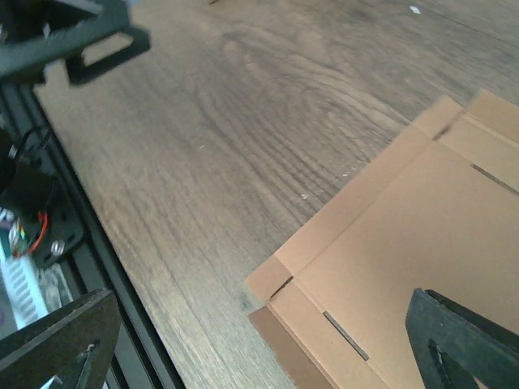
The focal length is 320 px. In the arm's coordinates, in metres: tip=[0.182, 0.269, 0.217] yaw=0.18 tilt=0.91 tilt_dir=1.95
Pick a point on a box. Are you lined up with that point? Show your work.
Box: pixel (426, 219)
Spot straight below the gripper: (321, 331)
Error right in the picture ≈ 0.103 m
Error up in the picture ≈ 0.094 m
Picture right, in the arm's axes = (cos(yaw), sin(yaw)) = (cos(0.18), sin(0.18)) = (0.984, 0.179)
Picture up, in the arm's axes = (-sin(yaw), cos(yaw)) = (-0.179, 0.984)
Move = error right × picture right + error up × picture up = 0.103 × (0.984, 0.179) + 0.094 × (-0.179, 0.984) = (0.085, 0.111) m
Goal = tip + move = (0.182, 0.269) + (0.085, 0.111) = (0.267, 0.380) m
Distance to move = √(0.085² + 0.111²) = 0.140 m
Lined up (within 0.02 m)? 0.140 ≥ 0.02, so no
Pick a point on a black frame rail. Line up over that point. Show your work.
Black frame rail: pixel (141, 365)
Spot straight below the gripper: (321, 331)
Error right in the picture ≈ -0.172 m
Error up in the picture ≈ -0.029 m
Picture right, in the arm's axes = (cos(yaw), sin(yaw)) = (cos(0.18), sin(0.18)) = (0.984, 0.179)
Picture up, in the arm's axes = (-sin(yaw), cos(yaw)) = (-0.179, 0.984)
Move = error right × picture right + error up × picture up = -0.172 × (0.984, 0.179) + (-0.029) × (-0.179, 0.984) = (-0.164, -0.059) m
Goal = tip + move = (0.182, 0.269) + (-0.164, -0.059) = (0.018, 0.210) m
Distance to move = √((-0.164)² + (-0.059)²) = 0.174 m
Lined up to begin with (within 0.02 m)? 0.174 ≥ 0.02, so no
